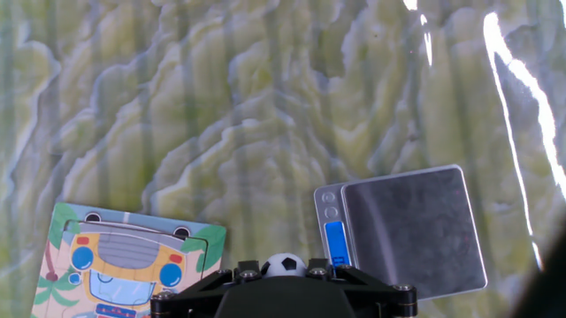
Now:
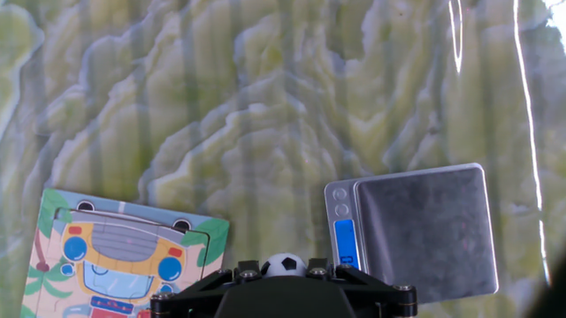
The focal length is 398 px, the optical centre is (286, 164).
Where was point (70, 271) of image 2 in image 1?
[77, 280]
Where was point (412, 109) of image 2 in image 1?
[392, 118]
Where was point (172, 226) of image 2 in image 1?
[173, 234]
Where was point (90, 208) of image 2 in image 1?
[97, 219]
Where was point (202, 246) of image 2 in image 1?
[201, 251]
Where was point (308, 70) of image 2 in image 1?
[295, 87]
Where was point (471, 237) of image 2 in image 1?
[456, 234]
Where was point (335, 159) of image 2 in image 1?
[323, 166]
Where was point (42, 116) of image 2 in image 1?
[56, 137]
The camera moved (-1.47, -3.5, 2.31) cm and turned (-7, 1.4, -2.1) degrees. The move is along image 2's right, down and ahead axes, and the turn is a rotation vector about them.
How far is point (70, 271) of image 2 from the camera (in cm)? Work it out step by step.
Match in image 1: (77, 280)
Lens distortion: small
Without the rotation = (77, 280) rotated by (7, -1.4, 2.1) degrees = (67, 222)
Parallax in y = 222 - 271 = -49 px
Pixels from centre = 222 - 164 = 58 px
Depth = (focal length · move down - pixels from centre · move ahead) / parallax = (398 · (-3.5) - 58 · 2.31) / (-49) = (-1393 - 133.98) / (-49) = -1526.98 / (-49) = 31.2 cm
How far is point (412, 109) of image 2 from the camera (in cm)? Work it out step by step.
Match in image 1: (392, 118)
Lens distortion: small
Without the rotation = (392, 118) rotated by (7, -1.4, 2.1) degrees = (386, 72)
Parallax in y = 72 - 109 = -37 px
Pixels from centre = 72 - 164 = -92 px
Depth = (focal length · move down - pixels from centre · move ahead) / parallax = (398 · (-3.5) - (-92) · 2.31) / (-37) = (-1393 - (-212.52)) / (-37) = -1180.48 / (-37) = 31.9 cm
